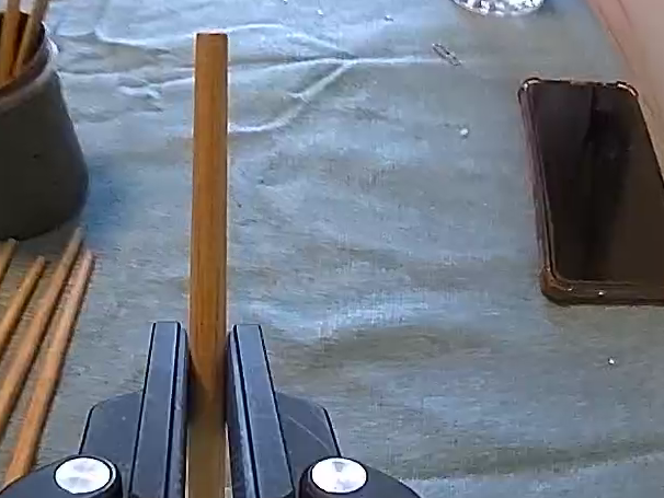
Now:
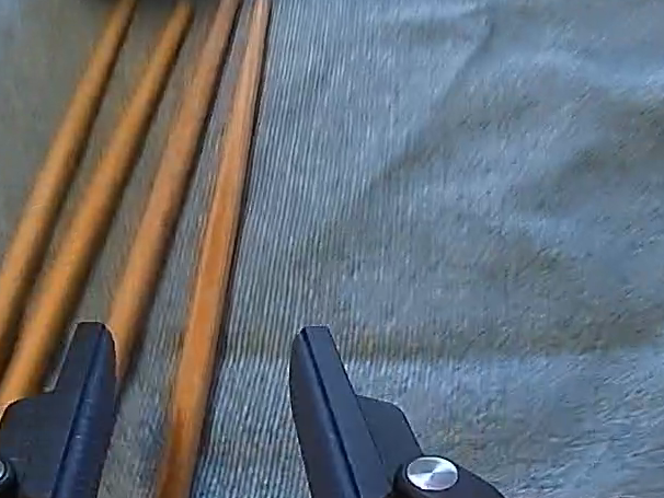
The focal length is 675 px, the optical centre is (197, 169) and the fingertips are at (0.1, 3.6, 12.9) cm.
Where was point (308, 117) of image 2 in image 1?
[99, 340]
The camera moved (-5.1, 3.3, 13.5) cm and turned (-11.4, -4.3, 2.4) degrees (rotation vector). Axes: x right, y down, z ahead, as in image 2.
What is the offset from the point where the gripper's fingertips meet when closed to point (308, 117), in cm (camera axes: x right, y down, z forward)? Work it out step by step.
Match in image 1: (99, 340)
Lens distortion: small
Corrected for the turn = (99, 340) rotated by (11.4, 4.3, -2.4) degrees = (157, 204)
Parallax in x = 157 − 308 = -151 px
Pixels from centre = 157 − 197 = -40 px
Depth = (focal length × move right − pixels from centre × move ahead) / parallax = (675 × (-5.1) − (-40) × 13.5) / (-151) = (-3442.5 − (-540)) / (-151) = -2902.5 / (-151) = 19.2 cm
Right of the camera = (x − centre x) × depth / focal length = (308 − 197) × 19.2 / 675 = 3.2 cm
Down from the camera = (y − centre y) × depth / focal length = (117 − 169) × 19.2 / 675 = -1.5 cm
From the fingertips = (right, down, depth) − fingertips = (3.2, -1.5, 19.2) − (0.1, 3.6, 12.9) = (3.1, -5.1, 6.3) cm
Would closing now pinch that exact spot? no
